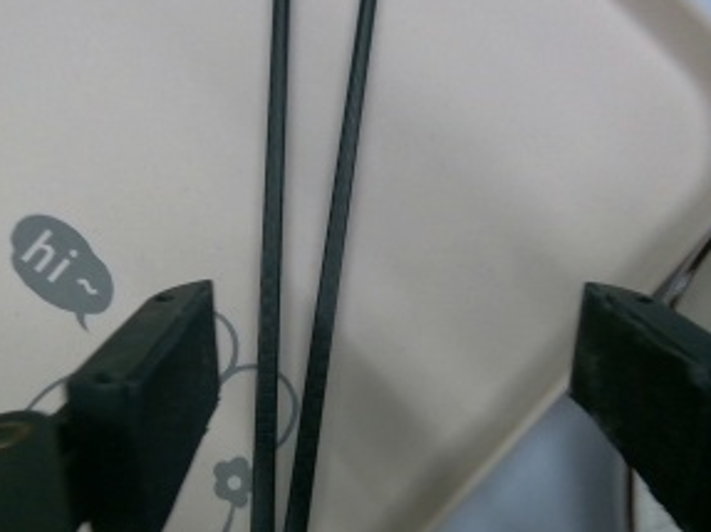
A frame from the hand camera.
> If you push the grey speech bubble toward the centre of the photo, on which side of it are you, left or right?
Left
> Would someone who claims the grey speech bubble lies left of the image centre be mistaken?
No
